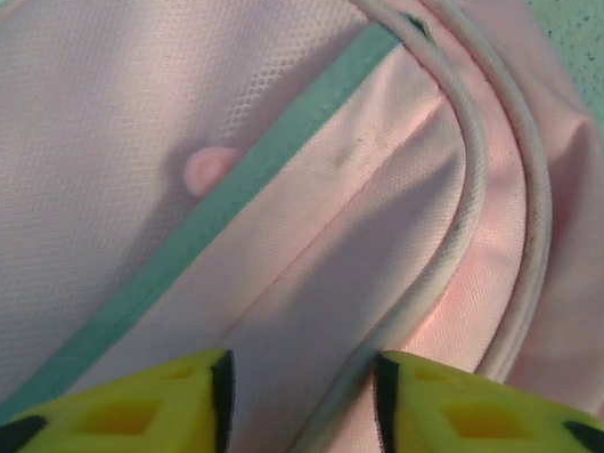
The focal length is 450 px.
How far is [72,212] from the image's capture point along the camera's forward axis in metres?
0.119

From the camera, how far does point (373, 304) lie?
10.8 centimetres

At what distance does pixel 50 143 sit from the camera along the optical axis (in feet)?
0.397

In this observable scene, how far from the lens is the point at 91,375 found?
0.112 meters

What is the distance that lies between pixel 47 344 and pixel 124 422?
0.057 m

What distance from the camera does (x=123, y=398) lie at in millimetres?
71

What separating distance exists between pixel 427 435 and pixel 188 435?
0.035 m

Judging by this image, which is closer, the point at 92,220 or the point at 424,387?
the point at 424,387

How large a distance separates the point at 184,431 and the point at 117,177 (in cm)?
7.8

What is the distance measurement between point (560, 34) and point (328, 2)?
141 millimetres

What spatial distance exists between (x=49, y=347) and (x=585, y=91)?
253 mm

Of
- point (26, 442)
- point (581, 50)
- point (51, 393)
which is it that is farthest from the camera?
point (581, 50)

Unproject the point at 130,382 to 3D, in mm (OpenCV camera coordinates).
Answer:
(-29, 26, 75)

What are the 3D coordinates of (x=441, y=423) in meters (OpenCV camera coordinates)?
(0.020, 0.028, 0.064)

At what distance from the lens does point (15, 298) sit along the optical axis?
116 millimetres

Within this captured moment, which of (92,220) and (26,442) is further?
(92,220)

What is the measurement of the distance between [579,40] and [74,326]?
259 mm

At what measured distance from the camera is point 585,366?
127 mm

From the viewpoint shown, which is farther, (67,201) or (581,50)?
(581,50)

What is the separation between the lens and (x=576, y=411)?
0.219 ft

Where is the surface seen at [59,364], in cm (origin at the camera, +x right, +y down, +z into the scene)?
(-6.2, 3.5, 11.4)

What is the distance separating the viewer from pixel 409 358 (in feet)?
0.281

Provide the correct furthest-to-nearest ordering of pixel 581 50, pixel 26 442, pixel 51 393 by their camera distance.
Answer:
1. pixel 581 50
2. pixel 51 393
3. pixel 26 442
